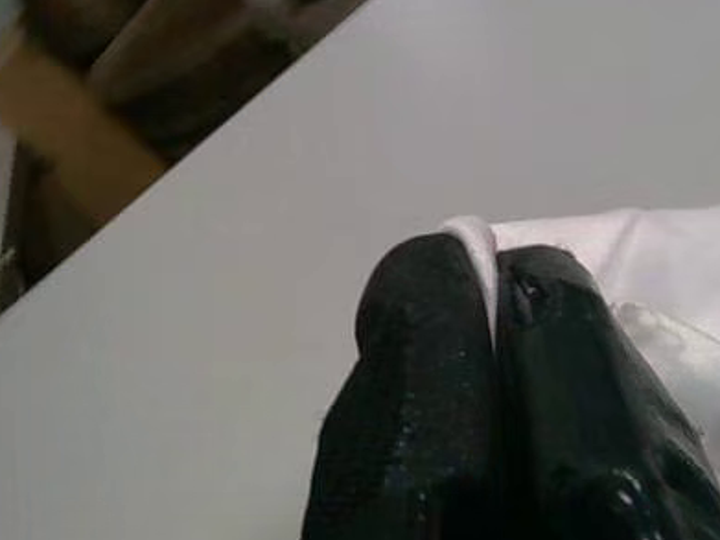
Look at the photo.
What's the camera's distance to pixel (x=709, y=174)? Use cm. 25.0 cm.
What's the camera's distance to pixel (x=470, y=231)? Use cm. 9.2 cm.
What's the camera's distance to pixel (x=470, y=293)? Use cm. 7.7 cm.
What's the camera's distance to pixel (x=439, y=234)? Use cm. 9.1 cm.
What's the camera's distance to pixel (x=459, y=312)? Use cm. 7.3 cm.
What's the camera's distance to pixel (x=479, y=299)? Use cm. 7.8 cm.
